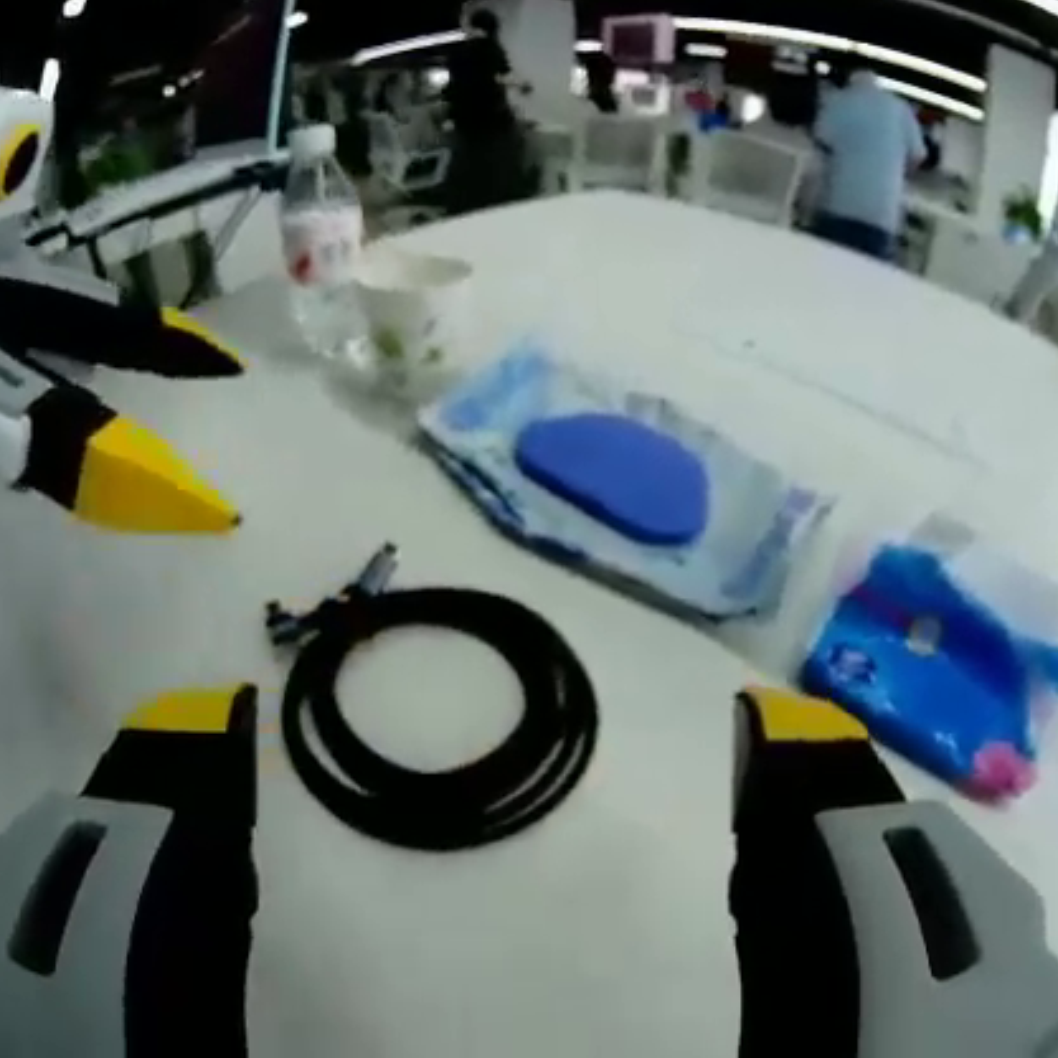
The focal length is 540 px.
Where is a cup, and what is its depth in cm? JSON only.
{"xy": [414, 295], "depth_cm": 29.3}
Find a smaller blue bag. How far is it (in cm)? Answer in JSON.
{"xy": [914, 653], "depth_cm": 15.9}
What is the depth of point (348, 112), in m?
4.111
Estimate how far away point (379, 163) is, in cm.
391.2
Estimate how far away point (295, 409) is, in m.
0.346
